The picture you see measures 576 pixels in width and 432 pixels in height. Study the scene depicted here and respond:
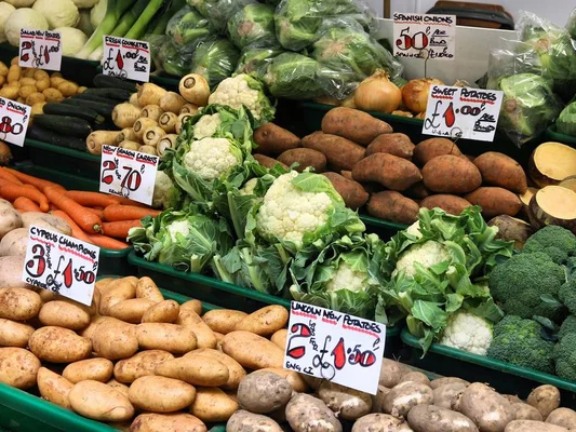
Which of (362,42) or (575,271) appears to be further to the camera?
(362,42)

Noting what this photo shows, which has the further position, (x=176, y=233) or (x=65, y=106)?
(x=65, y=106)

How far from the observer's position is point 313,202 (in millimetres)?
2534

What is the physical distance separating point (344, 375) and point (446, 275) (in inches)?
21.9

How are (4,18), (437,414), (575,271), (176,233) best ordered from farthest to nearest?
1. (4,18)
2. (176,233)
3. (575,271)
4. (437,414)

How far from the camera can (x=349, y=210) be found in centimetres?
260

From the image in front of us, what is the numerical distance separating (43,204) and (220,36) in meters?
1.28

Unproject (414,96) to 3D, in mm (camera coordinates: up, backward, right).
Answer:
(524, -3340, 555)

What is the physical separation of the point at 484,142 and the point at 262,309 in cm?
130

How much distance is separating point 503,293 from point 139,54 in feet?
7.47

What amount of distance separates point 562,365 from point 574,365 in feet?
0.11

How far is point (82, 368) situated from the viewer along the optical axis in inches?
81.0

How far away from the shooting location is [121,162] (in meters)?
3.07

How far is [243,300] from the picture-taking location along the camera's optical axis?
2504 mm

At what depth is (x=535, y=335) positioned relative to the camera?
2134 mm

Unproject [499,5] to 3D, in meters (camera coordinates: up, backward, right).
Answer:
(1.29, -4.68, 1.30)

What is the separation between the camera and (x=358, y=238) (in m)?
2.48

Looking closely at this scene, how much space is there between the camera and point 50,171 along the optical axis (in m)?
3.66

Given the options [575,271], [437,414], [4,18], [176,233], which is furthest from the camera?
[4,18]

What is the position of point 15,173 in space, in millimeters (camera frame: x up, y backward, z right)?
(198, -3556, -1263)

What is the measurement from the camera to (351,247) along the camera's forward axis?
2456 millimetres

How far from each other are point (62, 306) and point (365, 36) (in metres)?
2.00

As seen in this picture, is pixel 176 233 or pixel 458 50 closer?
pixel 176 233
